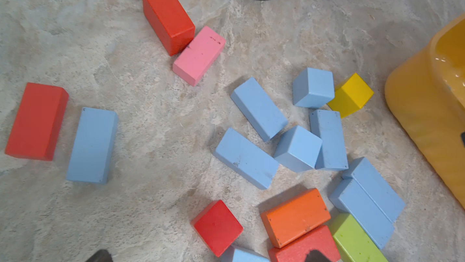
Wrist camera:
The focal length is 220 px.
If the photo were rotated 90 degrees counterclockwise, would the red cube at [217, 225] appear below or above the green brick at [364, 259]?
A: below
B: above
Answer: A
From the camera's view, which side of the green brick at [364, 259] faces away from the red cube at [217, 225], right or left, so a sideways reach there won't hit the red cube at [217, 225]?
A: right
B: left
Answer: A
